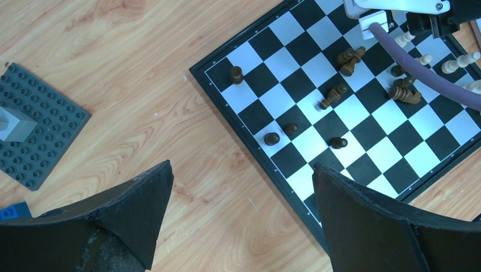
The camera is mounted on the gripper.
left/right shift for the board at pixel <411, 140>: right: 22.3 centimeters
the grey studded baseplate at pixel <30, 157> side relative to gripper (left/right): left
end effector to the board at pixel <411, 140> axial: 12.2 centimeters
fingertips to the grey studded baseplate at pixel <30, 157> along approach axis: 10.4 centimeters
